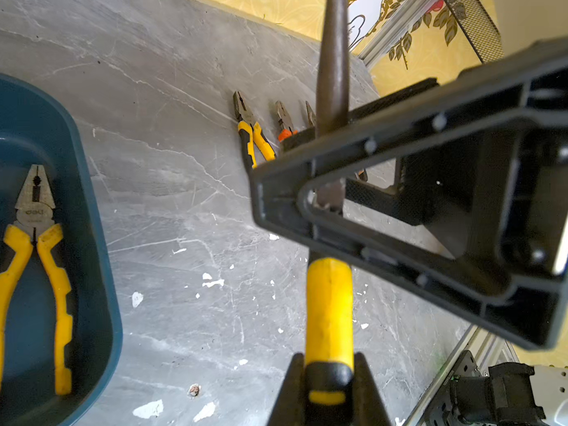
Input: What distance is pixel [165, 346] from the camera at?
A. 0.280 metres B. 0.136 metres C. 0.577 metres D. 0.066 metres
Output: A
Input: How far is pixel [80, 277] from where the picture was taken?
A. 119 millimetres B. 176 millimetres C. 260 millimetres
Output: C
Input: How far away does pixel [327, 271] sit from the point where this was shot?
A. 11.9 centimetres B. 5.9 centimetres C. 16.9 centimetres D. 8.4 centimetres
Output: D
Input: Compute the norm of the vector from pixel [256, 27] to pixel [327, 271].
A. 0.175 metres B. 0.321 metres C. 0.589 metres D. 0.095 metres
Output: C
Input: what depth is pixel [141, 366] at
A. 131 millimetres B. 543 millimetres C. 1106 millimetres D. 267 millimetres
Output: D
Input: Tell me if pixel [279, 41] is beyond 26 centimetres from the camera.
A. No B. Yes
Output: B
